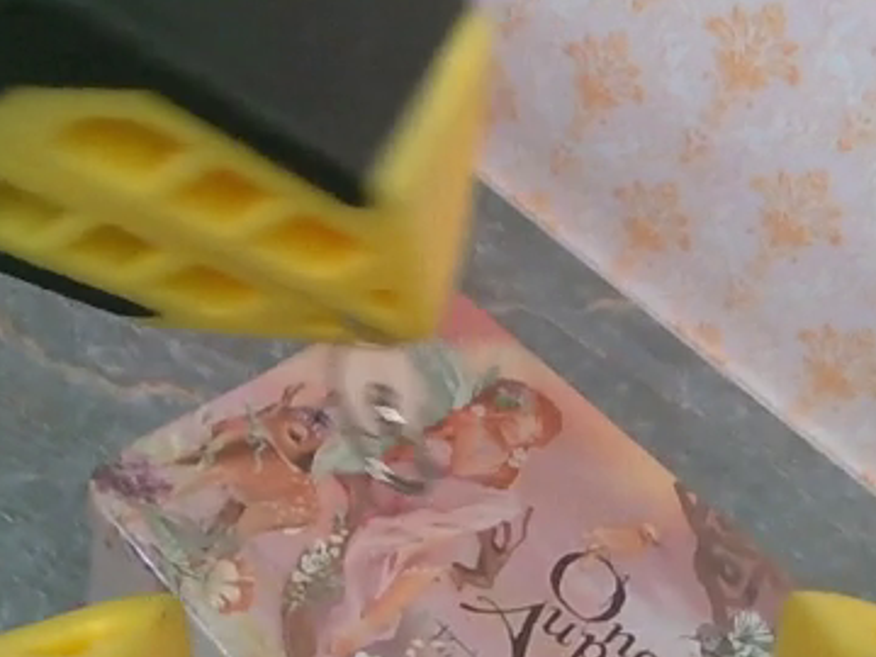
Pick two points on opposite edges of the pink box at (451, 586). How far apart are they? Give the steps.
Real size: about 24.6 cm
Opposite edges: (93, 586), (782, 586)
Apparent size = 782 - 93 = 689 px
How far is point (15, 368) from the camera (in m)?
0.412
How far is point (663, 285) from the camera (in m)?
0.603
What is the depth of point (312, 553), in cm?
30.2
